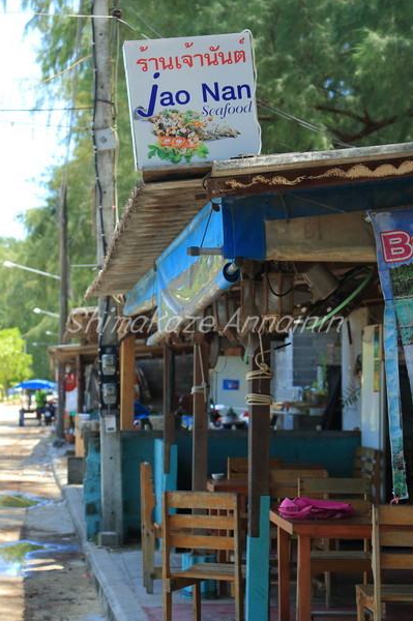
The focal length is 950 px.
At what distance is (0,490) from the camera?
64.5 feet

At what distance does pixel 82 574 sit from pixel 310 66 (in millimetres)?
8021

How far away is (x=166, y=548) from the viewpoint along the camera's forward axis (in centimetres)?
643

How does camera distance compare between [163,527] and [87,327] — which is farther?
[87,327]

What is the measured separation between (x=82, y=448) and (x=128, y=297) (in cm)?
1026

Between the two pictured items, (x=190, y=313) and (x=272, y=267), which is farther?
(x=190, y=313)

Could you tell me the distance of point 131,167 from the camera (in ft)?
64.4

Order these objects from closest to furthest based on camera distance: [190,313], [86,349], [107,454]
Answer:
[190,313], [107,454], [86,349]

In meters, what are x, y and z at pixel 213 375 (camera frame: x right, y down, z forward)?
(0.21, 1.85, 27.04)

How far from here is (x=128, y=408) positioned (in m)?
12.7

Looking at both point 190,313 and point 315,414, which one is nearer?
point 190,313

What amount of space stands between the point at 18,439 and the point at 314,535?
34.7 m

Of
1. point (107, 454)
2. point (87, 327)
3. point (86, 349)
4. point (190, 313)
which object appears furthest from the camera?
point (86, 349)

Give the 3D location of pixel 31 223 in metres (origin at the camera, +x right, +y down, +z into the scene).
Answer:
(-7.78, -3.89, 42.14)

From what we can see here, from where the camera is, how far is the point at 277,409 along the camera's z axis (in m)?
20.3

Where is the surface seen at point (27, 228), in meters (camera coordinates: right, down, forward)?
(-8.04, -3.69, 42.54)

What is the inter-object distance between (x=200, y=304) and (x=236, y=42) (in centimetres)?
194

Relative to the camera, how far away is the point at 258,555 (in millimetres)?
6196

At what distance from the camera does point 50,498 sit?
18501 mm

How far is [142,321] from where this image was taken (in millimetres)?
12647

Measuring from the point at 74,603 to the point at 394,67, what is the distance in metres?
8.13

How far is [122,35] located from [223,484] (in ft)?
31.1

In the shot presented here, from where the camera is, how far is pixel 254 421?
6.19m
